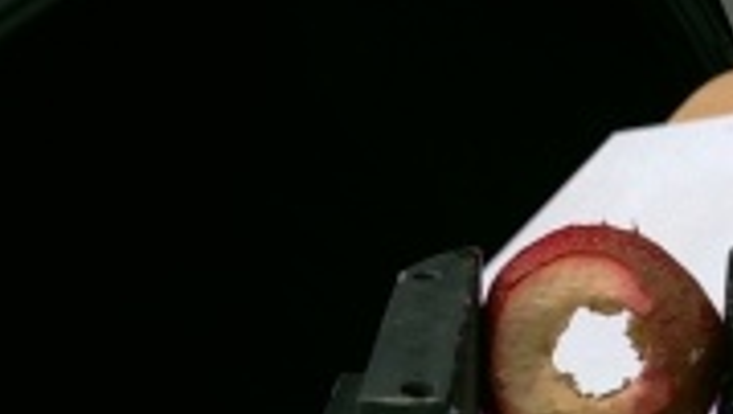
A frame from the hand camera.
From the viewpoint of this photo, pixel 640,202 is 0.50 meters away.
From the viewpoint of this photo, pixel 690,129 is 0.54 meters away.
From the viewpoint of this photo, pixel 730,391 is 0.10 meters away.
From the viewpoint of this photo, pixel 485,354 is 0.10 meters away.
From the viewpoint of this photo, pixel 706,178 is 0.47 meters away.
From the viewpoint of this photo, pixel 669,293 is 0.09 meters away.
